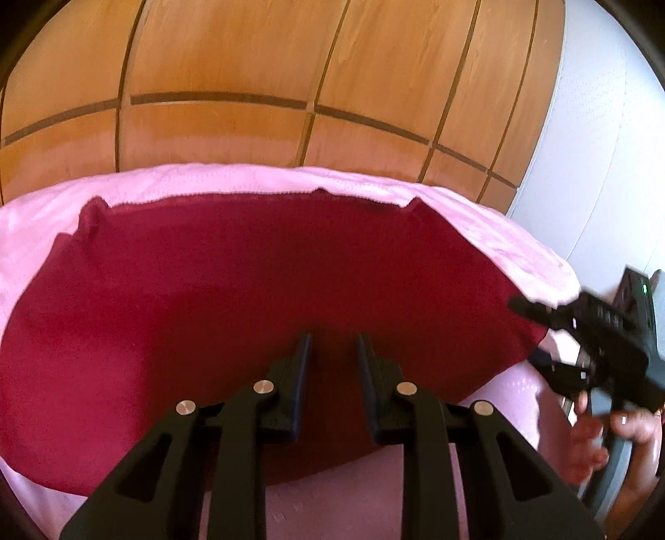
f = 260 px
What distance separates the point at x=232, y=182 from the point at x=291, y=83? Round it.
27 cm

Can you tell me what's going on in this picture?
A dark red cloth lies on a pink surface in front of wooden panels, with black gripper jaws reaching in from below and a hand holding another black device at the right.

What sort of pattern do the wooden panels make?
They form a grid of rectangles separated by dark lines.

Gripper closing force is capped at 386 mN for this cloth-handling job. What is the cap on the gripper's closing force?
The closing force is capped at 386 mN.

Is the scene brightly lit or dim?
Brightly lit

